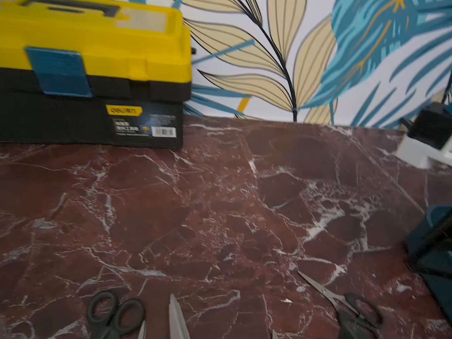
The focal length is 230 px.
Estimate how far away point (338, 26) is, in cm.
47.8
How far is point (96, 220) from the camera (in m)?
0.34
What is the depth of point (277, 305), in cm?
29.5
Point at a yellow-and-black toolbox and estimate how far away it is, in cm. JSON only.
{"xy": [55, 70], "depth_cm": 31.4}
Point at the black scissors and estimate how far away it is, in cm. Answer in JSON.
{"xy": [105, 320], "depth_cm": 25.2}
